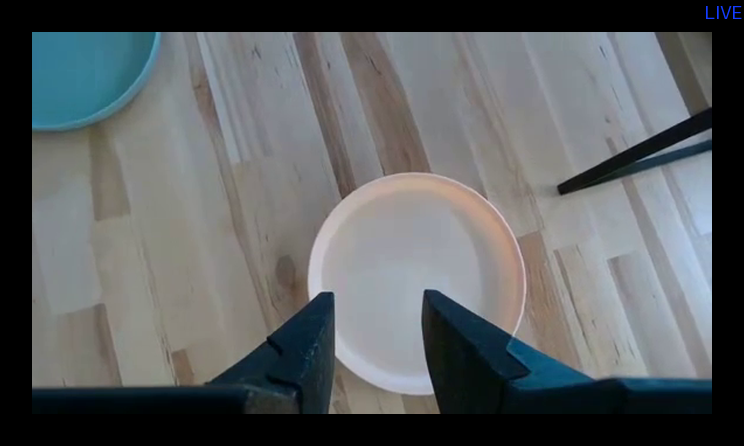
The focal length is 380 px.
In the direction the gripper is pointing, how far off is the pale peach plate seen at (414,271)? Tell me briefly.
Roughly 21.4 centimetres ahead of the tips.
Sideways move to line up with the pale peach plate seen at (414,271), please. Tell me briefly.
5.1 centimetres right, more or less.
